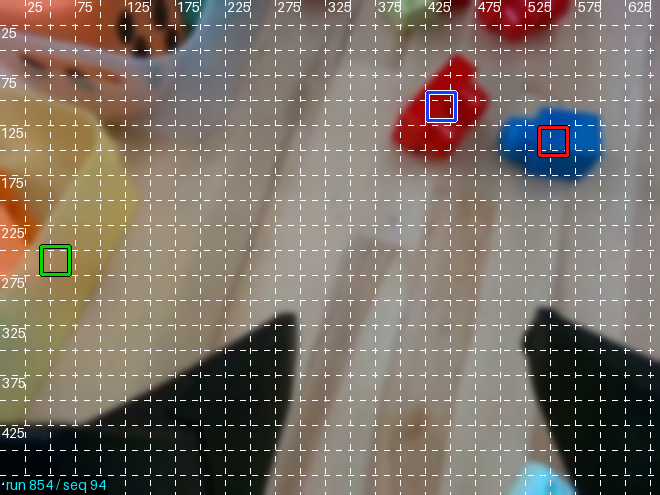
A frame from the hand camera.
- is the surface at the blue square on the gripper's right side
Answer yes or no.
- Yes
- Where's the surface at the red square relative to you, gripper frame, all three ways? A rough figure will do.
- Right by 0.10m; up by 0.03m; forward by 0.18m
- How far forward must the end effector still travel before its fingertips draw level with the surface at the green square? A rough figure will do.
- Roughly 0.10m
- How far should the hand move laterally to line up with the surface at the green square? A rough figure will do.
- Left by 0.16m
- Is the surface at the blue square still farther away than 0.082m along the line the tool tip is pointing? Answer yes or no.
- Yes
